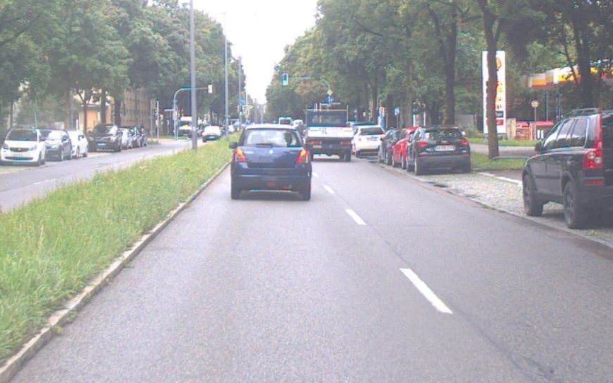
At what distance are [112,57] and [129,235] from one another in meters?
61.5

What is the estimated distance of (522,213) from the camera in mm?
20928

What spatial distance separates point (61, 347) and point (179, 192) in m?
12.9

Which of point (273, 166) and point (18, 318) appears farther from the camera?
point (273, 166)

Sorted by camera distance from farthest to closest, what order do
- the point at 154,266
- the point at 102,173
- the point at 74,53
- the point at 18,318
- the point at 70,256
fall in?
the point at 74,53 > the point at 102,173 > the point at 154,266 > the point at 70,256 > the point at 18,318

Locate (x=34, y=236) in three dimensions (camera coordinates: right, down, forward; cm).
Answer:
(-264, 41, 1107)

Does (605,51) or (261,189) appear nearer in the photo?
(261,189)

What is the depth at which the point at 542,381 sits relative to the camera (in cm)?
707

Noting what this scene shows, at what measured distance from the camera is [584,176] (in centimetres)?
1695

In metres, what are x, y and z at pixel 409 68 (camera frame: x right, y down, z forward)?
(5.43, -6.12, 59.68)

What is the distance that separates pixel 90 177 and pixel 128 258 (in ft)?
30.0

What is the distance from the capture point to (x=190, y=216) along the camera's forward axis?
751 inches

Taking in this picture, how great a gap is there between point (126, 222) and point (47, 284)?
16.9ft

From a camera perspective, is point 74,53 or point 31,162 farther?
point 74,53

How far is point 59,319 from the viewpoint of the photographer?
8.41m

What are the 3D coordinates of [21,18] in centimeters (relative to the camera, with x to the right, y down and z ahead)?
(-1219, -707, 4842)

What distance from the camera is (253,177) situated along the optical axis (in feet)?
74.2

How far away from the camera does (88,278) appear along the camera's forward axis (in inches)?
396

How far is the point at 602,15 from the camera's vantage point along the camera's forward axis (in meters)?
44.6

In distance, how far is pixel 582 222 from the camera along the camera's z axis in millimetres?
17394

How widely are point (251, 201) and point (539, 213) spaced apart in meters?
5.75

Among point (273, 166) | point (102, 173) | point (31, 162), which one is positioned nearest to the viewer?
point (102, 173)

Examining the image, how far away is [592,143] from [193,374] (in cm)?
1111
